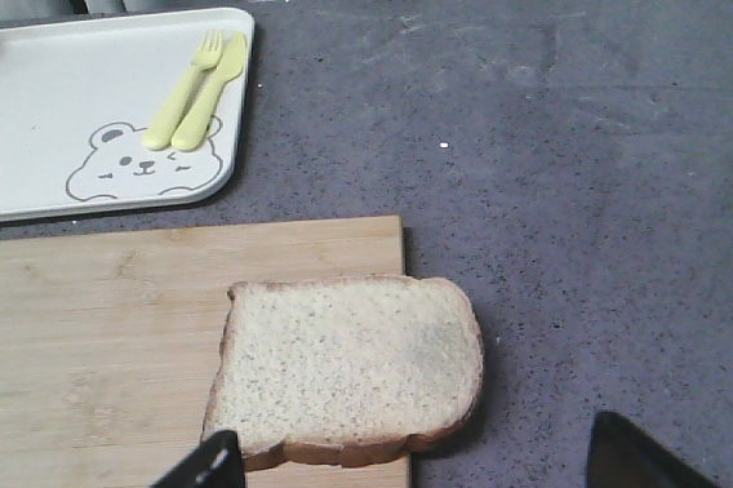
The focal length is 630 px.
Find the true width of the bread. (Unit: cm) Probably around 13.5 cm.
